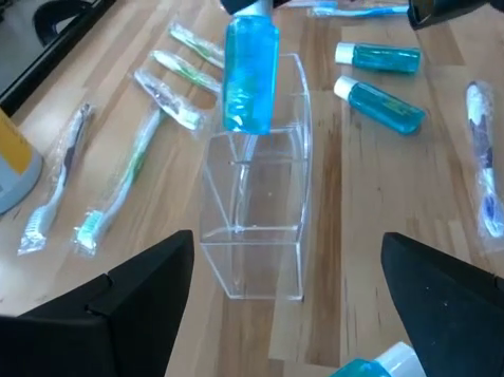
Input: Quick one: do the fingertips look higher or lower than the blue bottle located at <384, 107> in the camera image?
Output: lower
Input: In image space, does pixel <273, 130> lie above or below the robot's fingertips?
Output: above
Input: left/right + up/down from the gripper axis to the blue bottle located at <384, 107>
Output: right 4.4 in; up 0.8 in
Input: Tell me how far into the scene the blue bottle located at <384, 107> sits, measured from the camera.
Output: ~12.8 in
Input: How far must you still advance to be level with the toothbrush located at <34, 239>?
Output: ~6.6 in
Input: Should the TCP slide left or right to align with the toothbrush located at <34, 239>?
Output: left
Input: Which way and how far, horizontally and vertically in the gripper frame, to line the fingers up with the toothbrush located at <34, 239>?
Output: left 8.1 in; down 3.3 in
